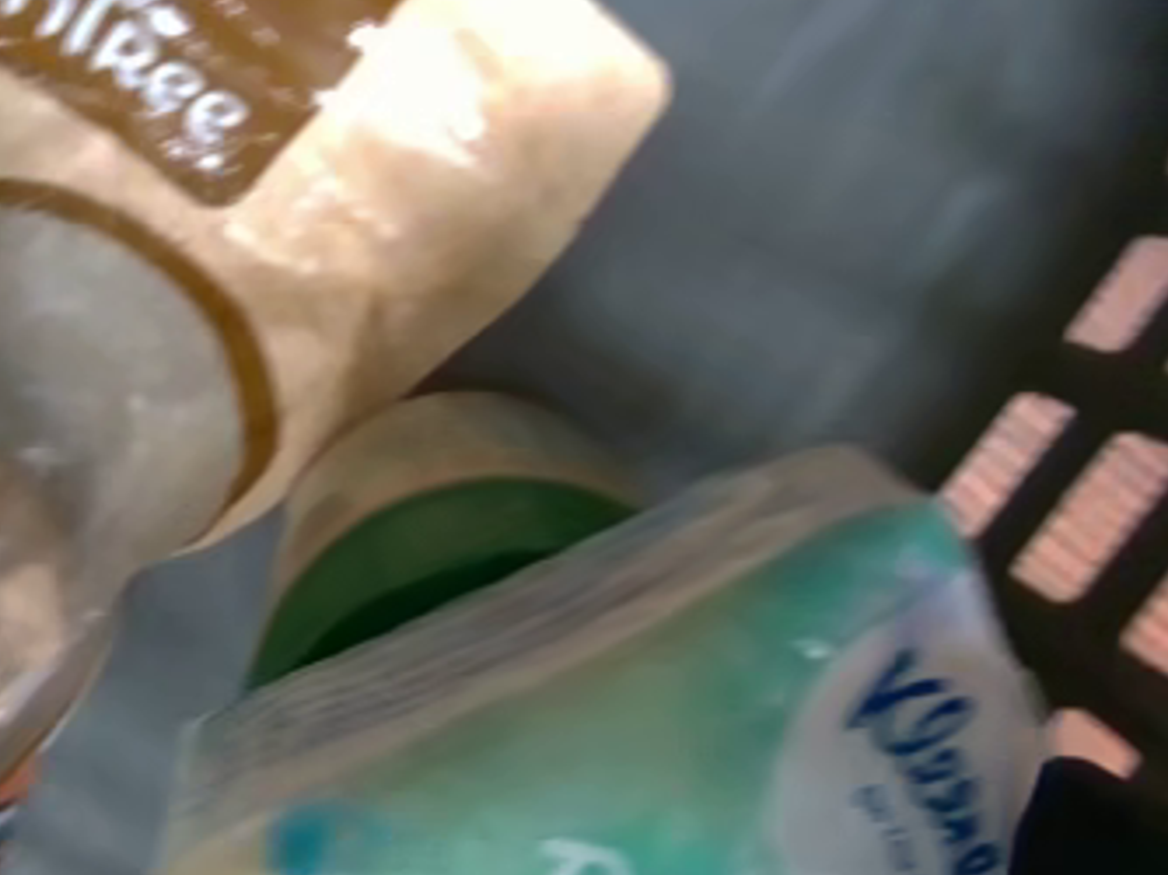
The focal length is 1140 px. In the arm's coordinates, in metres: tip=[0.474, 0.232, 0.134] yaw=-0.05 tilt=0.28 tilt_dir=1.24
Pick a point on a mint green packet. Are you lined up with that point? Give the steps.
Mint green packet: at (624, 806)
Going straight down, the gripper lands at: (439, 811)
Offset right in the image ≈ 0.015 m
Offset up in the image ≈ 0.003 m
Image right, in the arm's axes = (cos(yaw), sin(yaw)) = (cos(-0.05), sin(-0.05)) = (0.999, -0.050)
Image up, in the arm's axes = (-sin(yaw), cos(yaw)) = (0.050, 0.999)
Move = offset right × image right + offset up × image up = 0.015 × (0.999, -0.050) + 0.003 × (0.050, 0.999) = (0.015, 0.002) m
Target = tip + move = (0.474, 0.232) + (0.015, 0.002) = (0.489, 0.234) m
Length of the move = √(0.015² + 0.002²) = 0.015 m
Lined up (within 0.02 m)? 0.015 < 0.02, so yes
